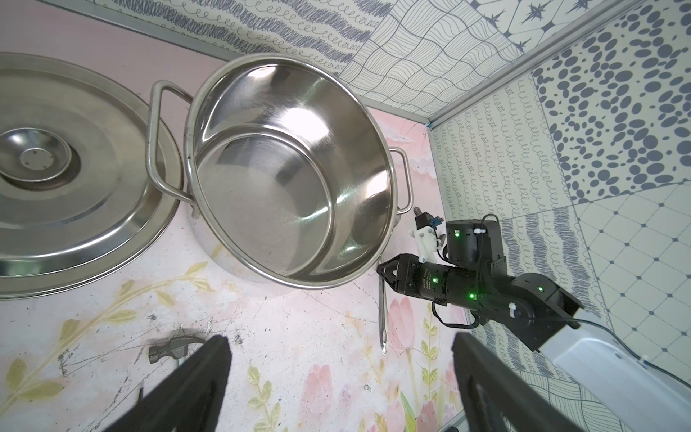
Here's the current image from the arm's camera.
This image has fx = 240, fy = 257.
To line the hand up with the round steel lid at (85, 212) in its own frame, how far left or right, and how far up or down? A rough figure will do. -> left: 294 millimetres, down: 39 millimetres
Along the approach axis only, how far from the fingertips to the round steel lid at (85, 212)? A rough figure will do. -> 185 millimetres
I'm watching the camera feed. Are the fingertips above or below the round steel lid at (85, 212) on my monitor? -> below
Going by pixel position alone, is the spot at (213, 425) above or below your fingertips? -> below
